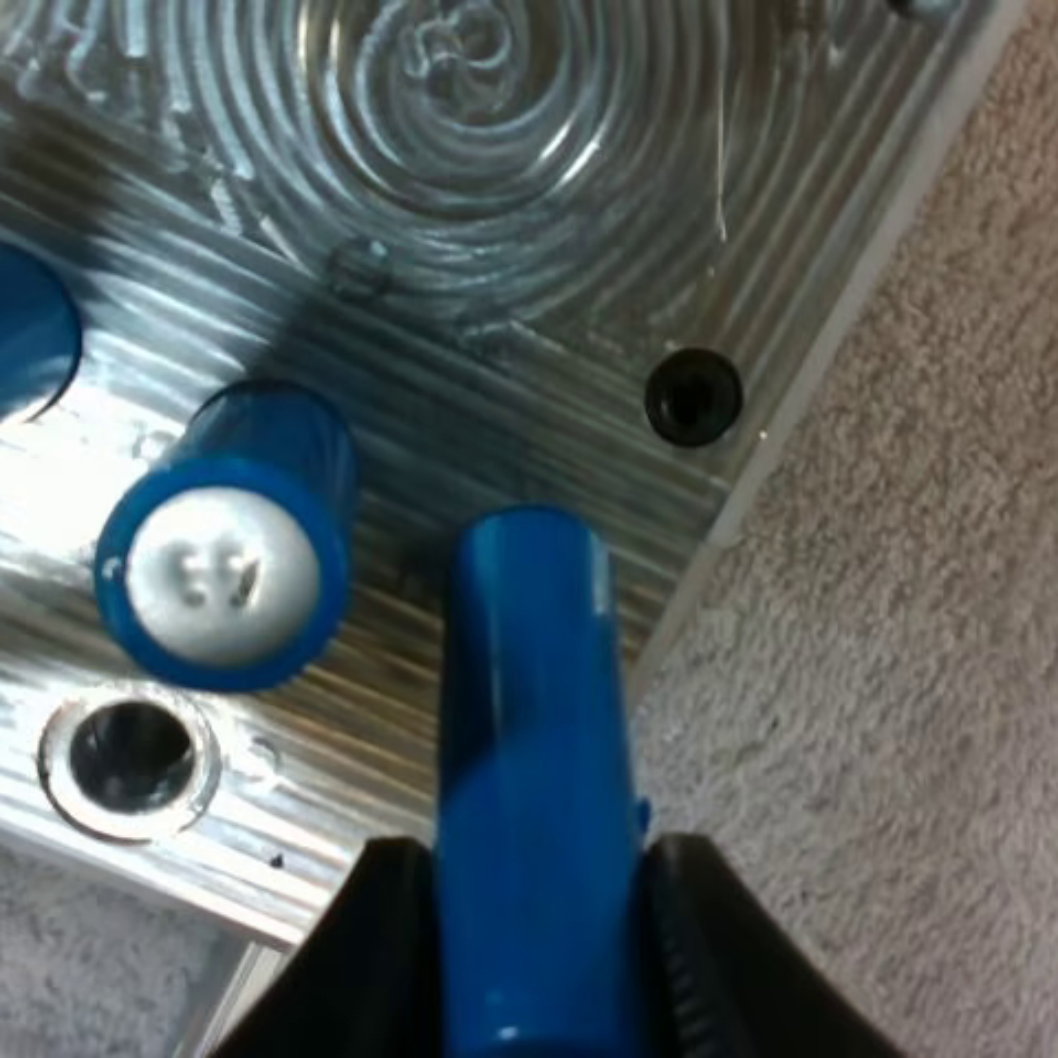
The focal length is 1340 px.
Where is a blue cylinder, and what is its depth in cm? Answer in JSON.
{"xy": [541, 816], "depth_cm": 10.1}
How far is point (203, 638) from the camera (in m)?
0.100
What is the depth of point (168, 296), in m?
0.139
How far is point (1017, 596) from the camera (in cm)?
21.6
